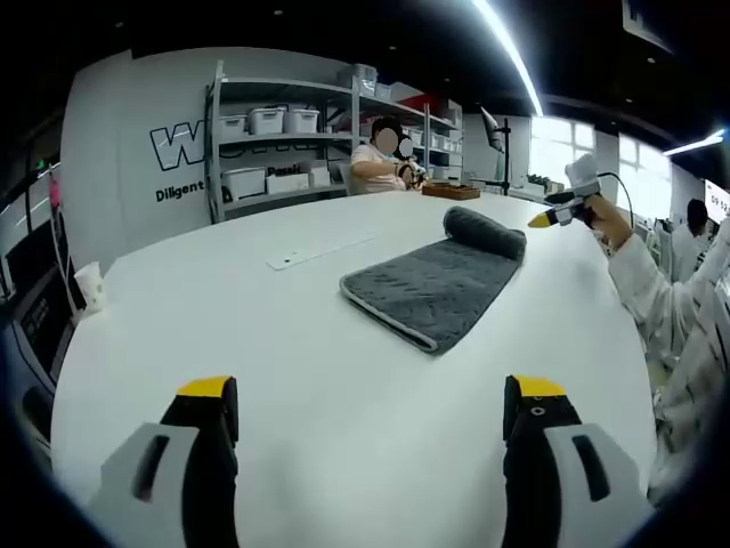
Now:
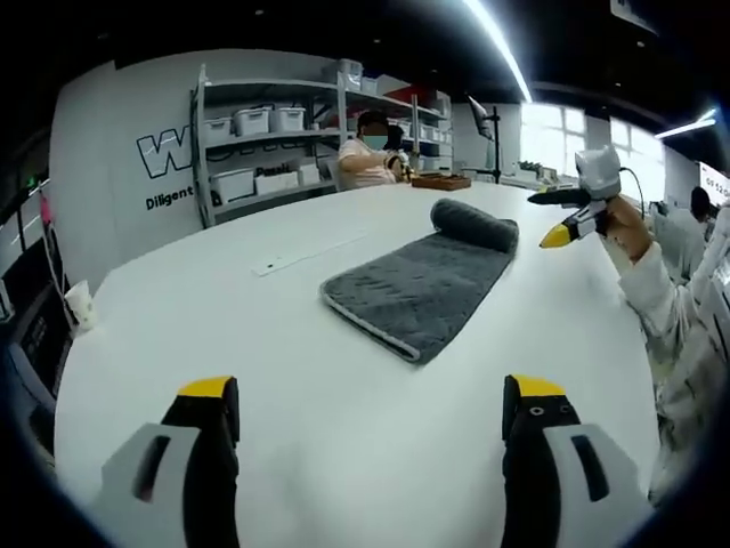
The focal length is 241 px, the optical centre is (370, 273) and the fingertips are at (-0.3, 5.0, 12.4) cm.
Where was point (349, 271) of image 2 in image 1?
[368, 268]
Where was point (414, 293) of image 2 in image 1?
[430, 292]
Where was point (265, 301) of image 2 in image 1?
[283, 293]
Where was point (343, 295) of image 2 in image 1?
[363, 290]
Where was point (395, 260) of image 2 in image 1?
[410, 261]
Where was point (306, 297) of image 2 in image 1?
[325, 291]
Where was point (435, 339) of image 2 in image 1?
[450, 333]
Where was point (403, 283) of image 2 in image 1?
[418, 282]
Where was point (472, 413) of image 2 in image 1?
[476, 410]
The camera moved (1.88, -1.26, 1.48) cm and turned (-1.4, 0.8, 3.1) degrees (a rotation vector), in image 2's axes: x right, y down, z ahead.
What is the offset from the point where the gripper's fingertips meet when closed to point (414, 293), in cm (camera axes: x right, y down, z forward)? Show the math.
Same point in image 1: (430, 292)
Lens distortion: small
Without the rotation = (430, 292) rotated by (1.4, -0.8, -3.1) degrees = (427, 283)
Disparity in x = 427 − 414 = 13 px
Pixels from centre = 427 − 370 = 57 px
Depth = (focal length × move right − pixels from centre × move ahead) / disparity = (241 × 1.88 − 57 × 1.48) / 13 = (453.08 − 84.36) / 13 = 368.72 / 13 = 28.4 cm
Right of the camera = (x − centre x) × depth / focal length = (414 − 370) × 28.4 / 241 = 5.2 cm
Down from the camera = (y − centre y) × depth / focal length = (293 − 273) × 28.4 / 241 = 2.4 cm
From the fingertips = (right, down, depth) − fingertips = (5.2, 2.4, 28.4) − (-0.3, 5.0, 12.4) = (5.5, -2.6, 16.0) cm
Between the fingers? no
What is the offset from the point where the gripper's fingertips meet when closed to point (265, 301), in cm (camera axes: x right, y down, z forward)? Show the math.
Same point in image 1: (283, 293)
Lens distortion: too large to triangulate
Depth by eye ≈ 30.4 cm
Right of the camera ≈ -14.2 cm
Down from the camera ≈ 3.9 cm
From the fingertips = (right, down, depth) − fingertips = (-14.2, 3.9, 30.4) − (-0.3, 5.0, 12.4) = (-13.9, -1.1, 18.0) cm
Between the fingers? no
